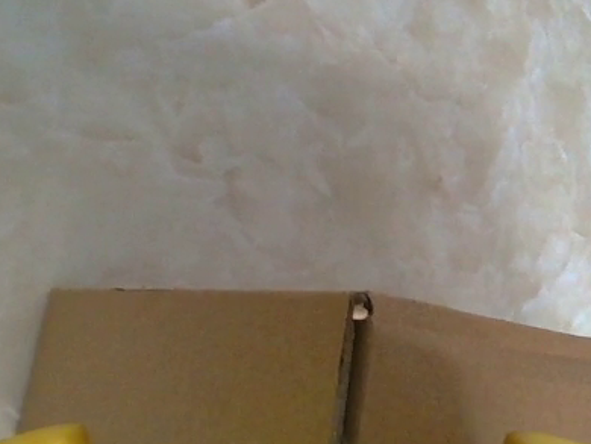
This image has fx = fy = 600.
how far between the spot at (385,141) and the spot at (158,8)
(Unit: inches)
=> Looks like 5.2 in.
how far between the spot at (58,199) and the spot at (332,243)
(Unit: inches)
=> Looks like 5.0 in.
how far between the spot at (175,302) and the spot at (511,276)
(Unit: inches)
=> Looks like 11.5 in.
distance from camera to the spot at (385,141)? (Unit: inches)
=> Estimated at 12.3 in.
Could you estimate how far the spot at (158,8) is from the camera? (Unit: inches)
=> 9.3 in or so.
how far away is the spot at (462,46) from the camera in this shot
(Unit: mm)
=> Maybe 359 mm.
